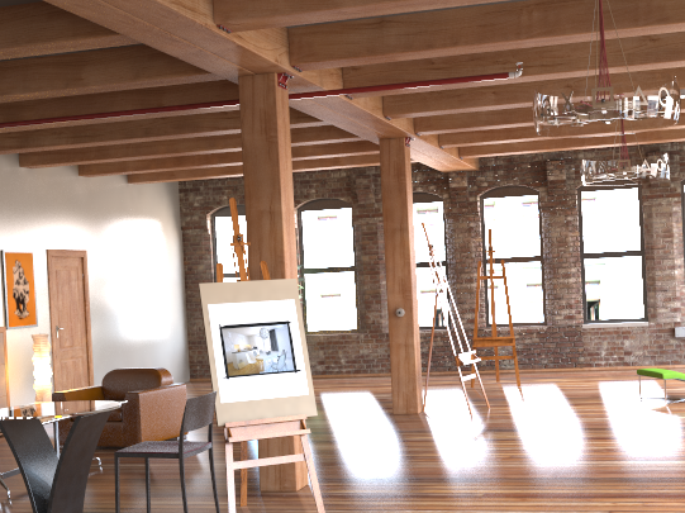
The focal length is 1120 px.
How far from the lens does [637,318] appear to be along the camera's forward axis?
16.6 metres

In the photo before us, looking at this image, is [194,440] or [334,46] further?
[194,440]

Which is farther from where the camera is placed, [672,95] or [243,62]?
[243,62]

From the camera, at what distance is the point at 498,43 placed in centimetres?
786

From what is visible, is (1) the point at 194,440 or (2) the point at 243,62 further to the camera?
(1) the point at 194,440

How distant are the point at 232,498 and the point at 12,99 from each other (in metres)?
3.94

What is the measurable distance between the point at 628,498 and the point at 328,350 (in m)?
10.6

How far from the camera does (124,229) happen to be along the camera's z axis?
16.4 metres

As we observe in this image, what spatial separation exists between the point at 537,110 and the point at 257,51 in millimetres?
2183

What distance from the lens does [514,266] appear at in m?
17.1

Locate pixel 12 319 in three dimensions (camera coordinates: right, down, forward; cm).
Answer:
(-395, 76, 1338)

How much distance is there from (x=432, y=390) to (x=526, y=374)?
2.25 meters

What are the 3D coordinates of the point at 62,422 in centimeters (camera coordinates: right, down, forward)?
(-277, 164, 1106)

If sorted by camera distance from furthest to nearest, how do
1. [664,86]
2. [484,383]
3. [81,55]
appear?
[484,383], [81,55], [664,86]

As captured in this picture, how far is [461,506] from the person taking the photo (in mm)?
7393

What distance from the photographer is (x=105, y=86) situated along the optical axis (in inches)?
343

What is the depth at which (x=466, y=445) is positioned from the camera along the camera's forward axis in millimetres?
10008

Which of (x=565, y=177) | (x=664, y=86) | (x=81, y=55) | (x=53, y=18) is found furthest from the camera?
(x=565, y=177)

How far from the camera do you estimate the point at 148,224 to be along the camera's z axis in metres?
17.2

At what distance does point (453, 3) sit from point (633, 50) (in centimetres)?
291

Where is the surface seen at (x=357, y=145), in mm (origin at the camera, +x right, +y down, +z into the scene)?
(191, -1398, 14157)

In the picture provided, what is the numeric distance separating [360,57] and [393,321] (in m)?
4.94

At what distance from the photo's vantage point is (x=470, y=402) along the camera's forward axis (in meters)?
13.3
